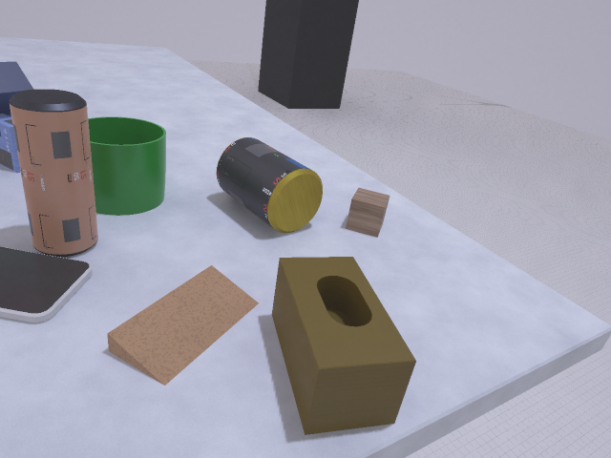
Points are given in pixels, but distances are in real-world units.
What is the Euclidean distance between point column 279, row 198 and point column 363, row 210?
104 millimetres
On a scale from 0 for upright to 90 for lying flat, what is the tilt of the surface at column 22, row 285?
90°
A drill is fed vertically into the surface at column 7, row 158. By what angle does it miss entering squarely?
90°
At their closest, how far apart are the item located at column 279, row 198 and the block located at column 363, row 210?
33 millimetres
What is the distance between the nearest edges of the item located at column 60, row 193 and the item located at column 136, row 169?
34 millimetres
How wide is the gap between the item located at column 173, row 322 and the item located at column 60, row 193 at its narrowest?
109 millimetres
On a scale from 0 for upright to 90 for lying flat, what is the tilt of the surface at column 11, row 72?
47°
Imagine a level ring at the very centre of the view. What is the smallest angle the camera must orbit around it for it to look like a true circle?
62°
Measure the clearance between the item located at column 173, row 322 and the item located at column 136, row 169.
140 millimetres
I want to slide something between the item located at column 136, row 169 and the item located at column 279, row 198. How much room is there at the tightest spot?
55 millimetres
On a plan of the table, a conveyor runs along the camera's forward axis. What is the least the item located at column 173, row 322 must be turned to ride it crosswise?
61°
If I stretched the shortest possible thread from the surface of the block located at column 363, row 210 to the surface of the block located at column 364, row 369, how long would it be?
149 millimetres
